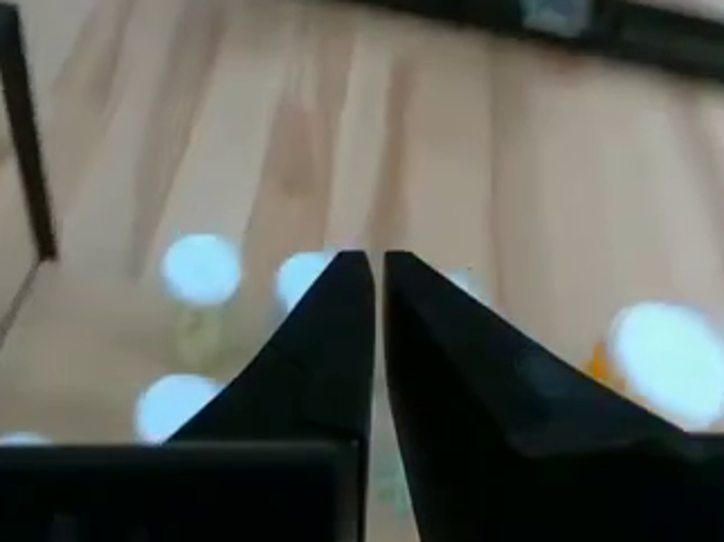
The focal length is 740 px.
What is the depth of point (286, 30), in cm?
51.0
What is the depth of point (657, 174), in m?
0.479
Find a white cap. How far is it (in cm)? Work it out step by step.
Position in the image: (201, 271)
Edge pixels: (163, 269), (241, 269)
Size in pixels = 241 - 163 = 78 px
Real size: about 2.6 cm
Distance from the camera = focal length * real size / size in pixels = 740 * 2.6 / 78 = 24.7 cm
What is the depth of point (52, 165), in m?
0.398
